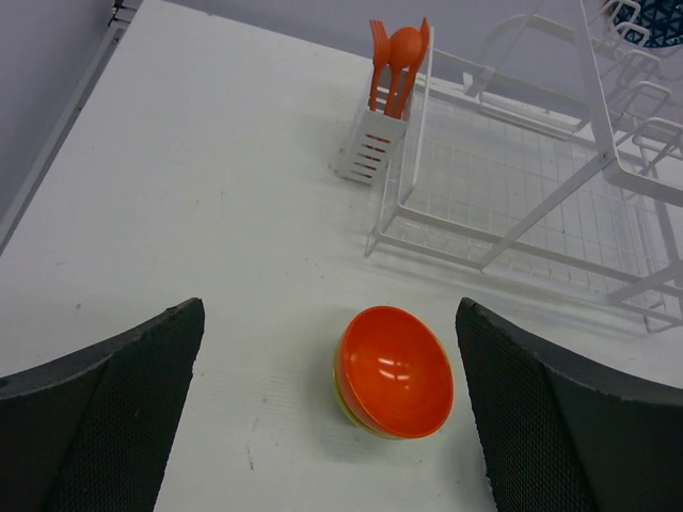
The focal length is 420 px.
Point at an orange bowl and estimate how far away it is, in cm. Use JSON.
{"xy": [392, 368], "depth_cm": 38.3}
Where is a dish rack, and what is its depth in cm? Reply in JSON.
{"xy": [518, 180], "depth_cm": 60.0}
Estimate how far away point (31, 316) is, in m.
0.369
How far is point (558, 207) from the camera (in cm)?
59.5
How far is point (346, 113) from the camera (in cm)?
58.5
